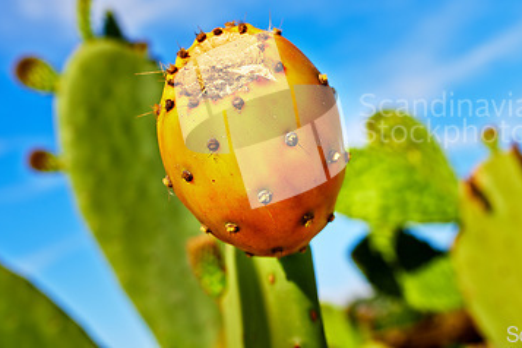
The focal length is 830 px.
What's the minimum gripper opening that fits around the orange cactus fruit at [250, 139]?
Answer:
Close to 5.4 centimeters.
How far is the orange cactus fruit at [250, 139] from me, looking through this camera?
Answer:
Looks like 24.4 centimeters.
